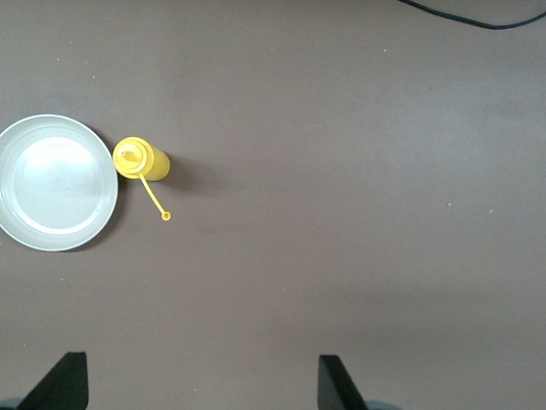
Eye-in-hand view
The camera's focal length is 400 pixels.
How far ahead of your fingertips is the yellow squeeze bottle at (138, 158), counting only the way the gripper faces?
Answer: 29.8 cm
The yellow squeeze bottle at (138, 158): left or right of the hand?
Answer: Left
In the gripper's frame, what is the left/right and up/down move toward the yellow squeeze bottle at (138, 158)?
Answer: Left 9.3 cm / up 9.4 cm
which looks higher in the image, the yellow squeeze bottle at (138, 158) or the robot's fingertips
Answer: The yellow squeeze bottle at (138, 158)
